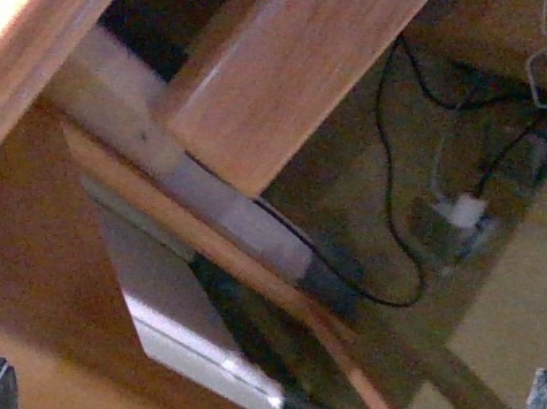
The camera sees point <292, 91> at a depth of 21.8 centimetres.
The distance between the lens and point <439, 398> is 82.9 centimetres.
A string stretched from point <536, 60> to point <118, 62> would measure 81.8 centimetres.
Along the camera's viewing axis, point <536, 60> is 90.4 centimetres out.
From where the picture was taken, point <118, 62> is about 20.3 centimetres away.
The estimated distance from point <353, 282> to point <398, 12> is 78.2 centimetres.
